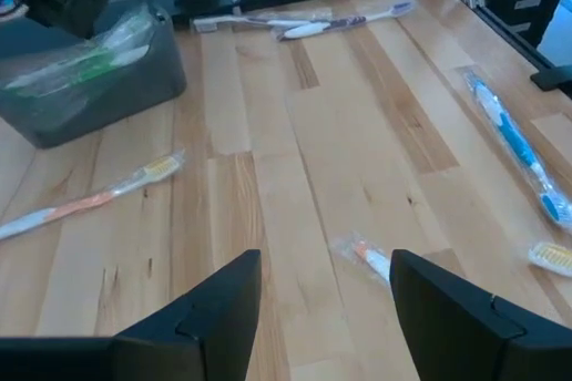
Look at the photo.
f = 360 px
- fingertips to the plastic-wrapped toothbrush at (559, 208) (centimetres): 24
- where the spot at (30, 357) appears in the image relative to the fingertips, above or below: below
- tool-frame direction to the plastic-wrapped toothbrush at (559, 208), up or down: down
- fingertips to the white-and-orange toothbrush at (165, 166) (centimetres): 26
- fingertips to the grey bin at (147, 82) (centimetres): 36
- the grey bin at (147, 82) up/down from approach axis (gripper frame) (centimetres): up: 5
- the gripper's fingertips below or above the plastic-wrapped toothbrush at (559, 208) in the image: below
